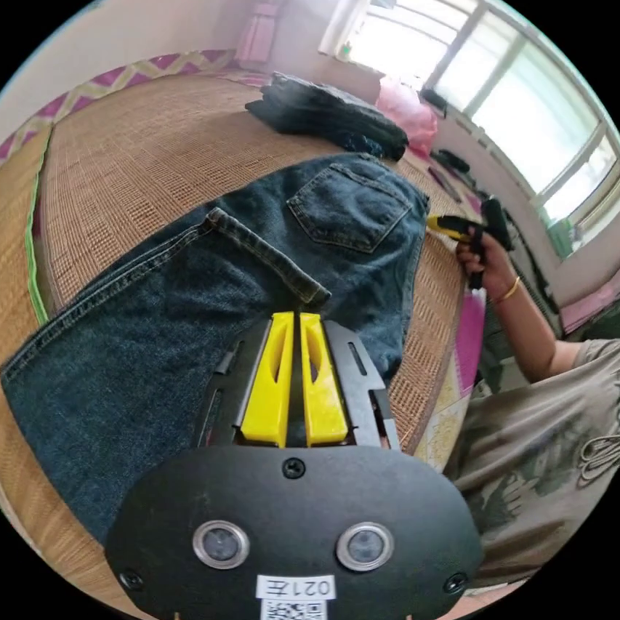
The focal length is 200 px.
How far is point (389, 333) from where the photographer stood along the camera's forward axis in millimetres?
281

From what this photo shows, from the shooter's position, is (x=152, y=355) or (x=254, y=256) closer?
(x=152, y=355)

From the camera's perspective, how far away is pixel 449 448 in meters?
0.290

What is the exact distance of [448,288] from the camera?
0.442m

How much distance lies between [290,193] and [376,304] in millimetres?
250

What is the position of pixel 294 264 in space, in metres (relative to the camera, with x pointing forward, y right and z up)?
(0.263, -0.019, 0.059)

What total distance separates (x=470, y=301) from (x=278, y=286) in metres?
0.521

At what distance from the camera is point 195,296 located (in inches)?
9.15

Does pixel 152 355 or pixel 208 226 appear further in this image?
pixel 208 226

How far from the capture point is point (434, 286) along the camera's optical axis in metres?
0.424

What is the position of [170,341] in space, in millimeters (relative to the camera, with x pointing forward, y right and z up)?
(205, -164, -37)

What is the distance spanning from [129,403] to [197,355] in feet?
0.343

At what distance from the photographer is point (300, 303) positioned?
266 mm

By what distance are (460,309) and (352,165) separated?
43.4 cm

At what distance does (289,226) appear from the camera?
0.320 m

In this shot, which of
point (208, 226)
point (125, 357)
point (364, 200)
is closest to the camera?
point (125, 357)

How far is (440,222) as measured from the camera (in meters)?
0.466

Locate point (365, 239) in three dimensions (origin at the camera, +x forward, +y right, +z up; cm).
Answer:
(32.6, 9.5, 11.8)

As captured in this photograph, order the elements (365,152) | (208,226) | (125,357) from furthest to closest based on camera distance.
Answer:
1. (365,152)
2. (208,226)
3. (125,357)

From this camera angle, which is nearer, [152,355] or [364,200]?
[152,355]

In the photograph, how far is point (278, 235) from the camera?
30.8 cm

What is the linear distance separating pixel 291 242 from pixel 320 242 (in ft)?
0.149

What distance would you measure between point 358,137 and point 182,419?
0.830m
